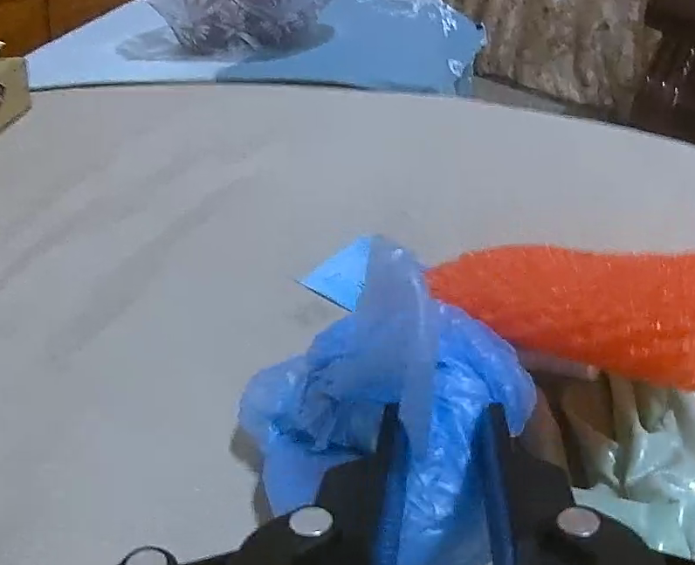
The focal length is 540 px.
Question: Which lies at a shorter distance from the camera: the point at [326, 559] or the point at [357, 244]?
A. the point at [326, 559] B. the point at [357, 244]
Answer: A

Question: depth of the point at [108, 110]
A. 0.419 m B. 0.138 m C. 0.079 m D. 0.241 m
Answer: A

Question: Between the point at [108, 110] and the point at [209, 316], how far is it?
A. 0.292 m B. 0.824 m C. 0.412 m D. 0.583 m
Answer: A

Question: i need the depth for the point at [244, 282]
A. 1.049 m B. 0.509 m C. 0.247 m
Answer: C

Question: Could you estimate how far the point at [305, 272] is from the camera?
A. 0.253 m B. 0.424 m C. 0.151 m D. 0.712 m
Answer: A

